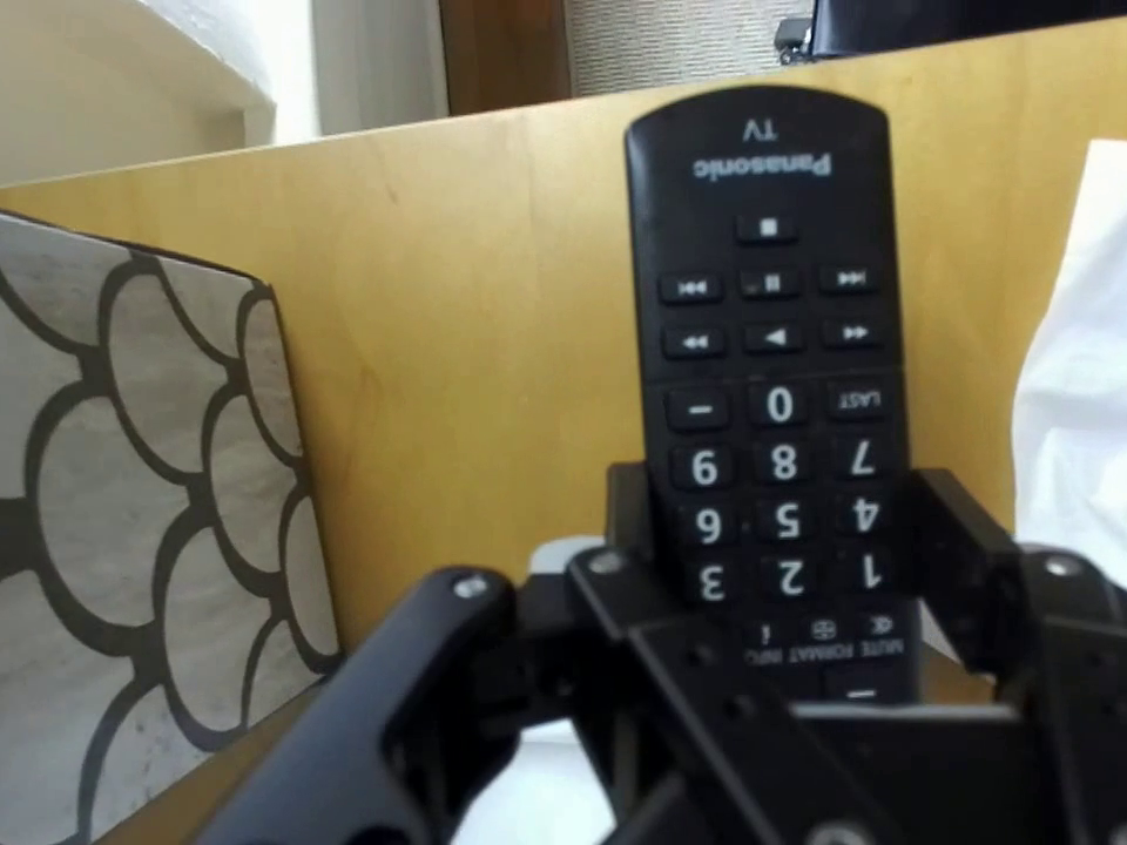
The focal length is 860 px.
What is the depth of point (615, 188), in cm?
23.6
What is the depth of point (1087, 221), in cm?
22.4
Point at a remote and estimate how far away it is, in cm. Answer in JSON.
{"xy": [758, 162], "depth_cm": 15.8}
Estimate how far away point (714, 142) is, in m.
0.157
